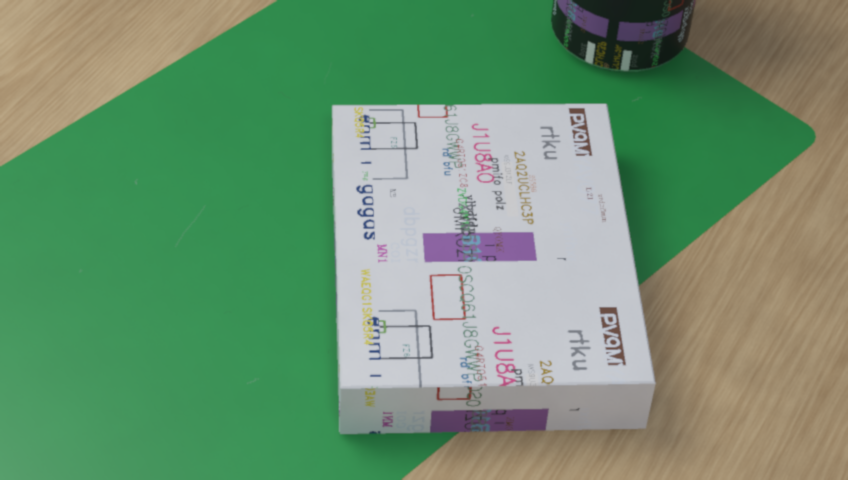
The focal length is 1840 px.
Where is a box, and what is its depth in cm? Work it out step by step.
Position in the image: (484, 271)
Opposite edges: (335, 270), (634, 264)
Size in the image = sqrt((634 - 335)^2 + (270 - 264)^2) = 299 px
Real size ≈ 13.4 cm
Distance from the camera = focal length * real size / size in the image = 1840 * 13.4 / 299 = 82.5 cm
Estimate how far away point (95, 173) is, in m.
0.900
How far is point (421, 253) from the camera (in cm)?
82.8
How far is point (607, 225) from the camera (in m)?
0.845
